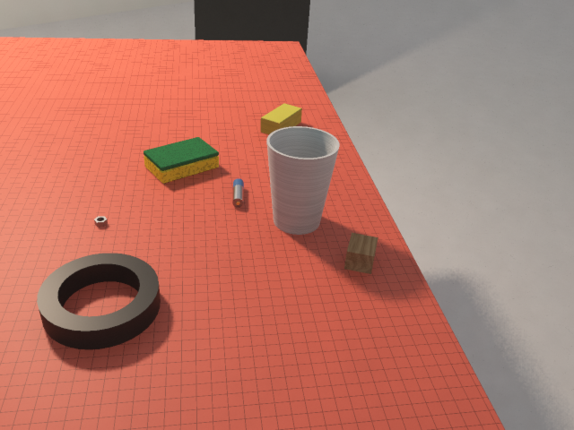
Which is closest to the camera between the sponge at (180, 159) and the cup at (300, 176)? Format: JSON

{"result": "cup"}

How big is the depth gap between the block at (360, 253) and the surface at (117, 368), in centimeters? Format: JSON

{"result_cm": 11.8}

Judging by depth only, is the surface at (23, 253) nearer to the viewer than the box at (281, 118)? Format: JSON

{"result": true}

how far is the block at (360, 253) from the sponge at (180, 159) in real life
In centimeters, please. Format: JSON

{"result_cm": 29.4}

